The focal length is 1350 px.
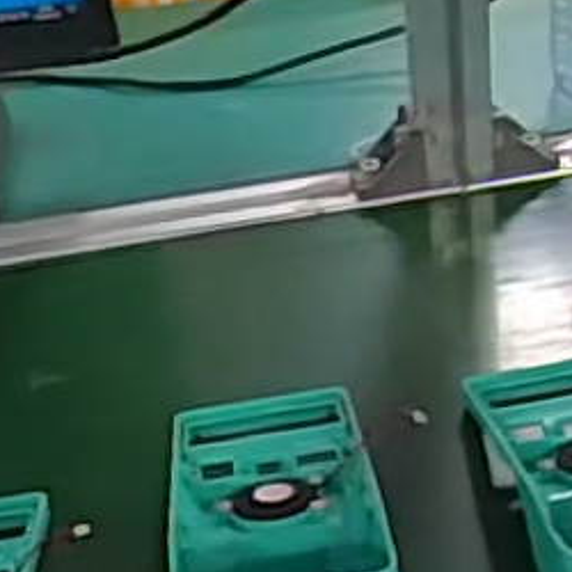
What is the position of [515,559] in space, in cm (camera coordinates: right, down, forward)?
(9.2, 11.0, 54.3)

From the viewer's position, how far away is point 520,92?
0.876 metres

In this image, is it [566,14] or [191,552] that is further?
[566,14]

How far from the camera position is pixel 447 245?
787 millimetres

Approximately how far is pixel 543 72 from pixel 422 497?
0.386 metres

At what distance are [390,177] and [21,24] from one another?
0.783ft

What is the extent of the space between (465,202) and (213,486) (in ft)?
0.936

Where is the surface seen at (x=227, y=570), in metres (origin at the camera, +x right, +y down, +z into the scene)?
(-0.023, 0.112, 0.538)

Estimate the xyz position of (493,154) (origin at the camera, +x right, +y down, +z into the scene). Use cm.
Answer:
(11.8, -7.5, 76.6)

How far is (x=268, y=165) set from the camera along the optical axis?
82.7 centimetres

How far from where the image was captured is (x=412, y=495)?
22.35 inches

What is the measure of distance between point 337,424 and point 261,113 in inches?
12.84

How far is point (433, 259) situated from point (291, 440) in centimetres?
23.2

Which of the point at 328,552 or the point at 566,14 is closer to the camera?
the point at 328,552

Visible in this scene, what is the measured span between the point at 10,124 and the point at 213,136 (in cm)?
13.8

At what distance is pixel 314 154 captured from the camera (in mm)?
824

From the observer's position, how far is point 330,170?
0.808 m

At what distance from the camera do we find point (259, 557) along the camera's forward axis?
541 mm

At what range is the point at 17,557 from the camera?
0.548m

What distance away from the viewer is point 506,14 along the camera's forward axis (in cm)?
86.7
